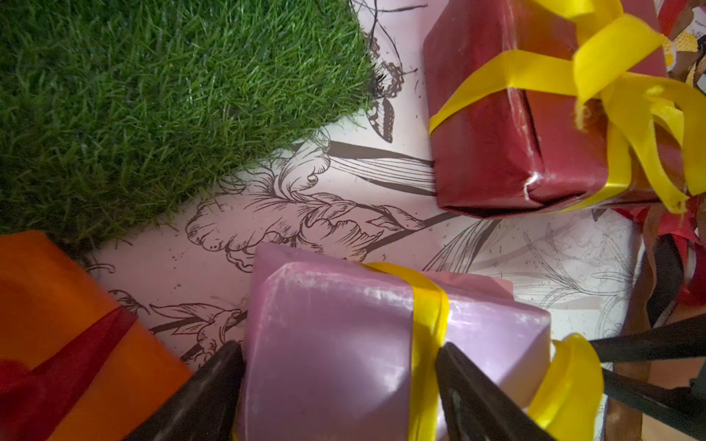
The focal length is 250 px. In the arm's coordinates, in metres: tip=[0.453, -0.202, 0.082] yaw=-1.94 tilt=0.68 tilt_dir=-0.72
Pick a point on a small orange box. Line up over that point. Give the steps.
Small orange box: at (57, 324)
Going straight down, the gripper lands at: (341, 355)
Error right in the image ≈ -0.100 m
Error up in the image ≈ 0.013 m
Image right, in the arm's axes = (cos(yaw), sin(yaw)) = (cos(-1.94), sin(-1.94)) = (-0.361, -0.933)
Image up, in the arm's axes = (-sin(yaw), cos(yaw)) = (0.933, -0.361)
Move = error right × image right + error up × image up = -0.100 × (-0.361, -0.933) + 0.013 × (0.933, -0.361) = (0.048, 0.089) m
New position = tip + move = (0.453, -0.202) + (0.048, 0.089) = (0.501, -0.113) m
Distance to move = √(0.048² + 0.089²) = 0.101 m
Already lined up (within 0.02 m)? 0.101 ≥ 0.02, so no
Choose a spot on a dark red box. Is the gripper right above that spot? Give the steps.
Dark red box: at (496, 133)
Going straight down, the gripper lands at: (341, 355)
Error right in the image ≈ 0.086 m
Error up in the image ≈ 0.097 m
Image right, in the arm's axes = (cos(yaw), sin(yaw)) = (cos(-1.94), sin(-1.94)) = (-0.361, -0.933)
Image up, in the arm's axes = (-sin(yaw), cos(yaw)) = (0.933, -0.361)
Move = error right × image right + error up × image up = 0.086 × (-0.361, -0.933) + 0.097 × (0.933, -0.361) = (0.059, -0.115) m
New position = tip + move = (0.453, -0.202) + (0.059, -0.115) = (0.512, -0.317) m
Distance to move = √(0.059² + (-0.115)²) = 0.129 m
Lined up (within 0.02 m)? 0.129 ≥ 0.02, so no
